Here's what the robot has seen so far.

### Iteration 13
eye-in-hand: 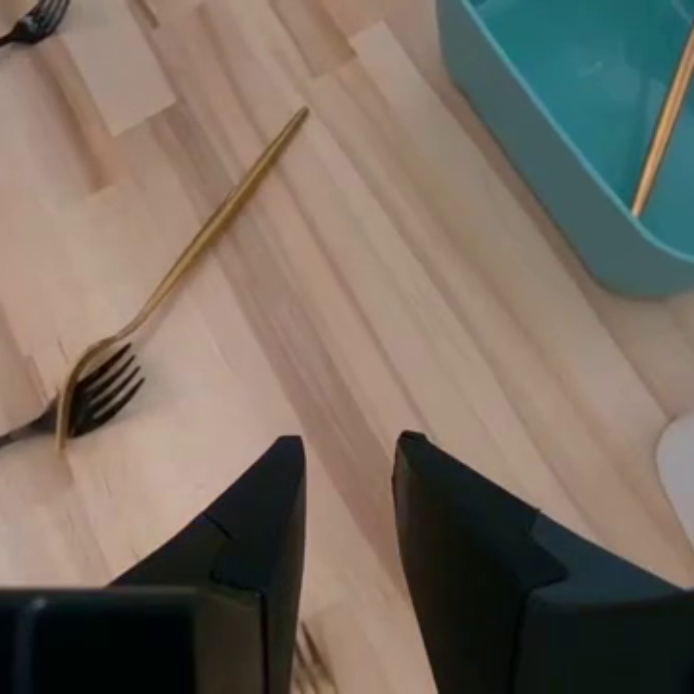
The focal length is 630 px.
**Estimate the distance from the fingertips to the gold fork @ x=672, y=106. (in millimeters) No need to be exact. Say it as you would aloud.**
two hundred sixty-six millimetres


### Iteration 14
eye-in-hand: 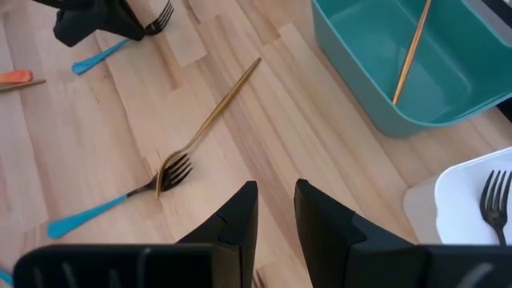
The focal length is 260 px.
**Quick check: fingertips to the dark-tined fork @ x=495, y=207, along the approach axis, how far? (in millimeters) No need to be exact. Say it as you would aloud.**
one hundred eighteen millimetres

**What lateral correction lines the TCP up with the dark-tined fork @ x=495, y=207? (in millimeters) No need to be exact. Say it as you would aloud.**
right: two hundred twenty-five millimetres

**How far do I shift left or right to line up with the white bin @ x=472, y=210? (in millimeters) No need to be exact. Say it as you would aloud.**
right: two hundred seven millimetres

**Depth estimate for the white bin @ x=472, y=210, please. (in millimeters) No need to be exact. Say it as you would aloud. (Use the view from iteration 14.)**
two hundred fifty-five millimetres

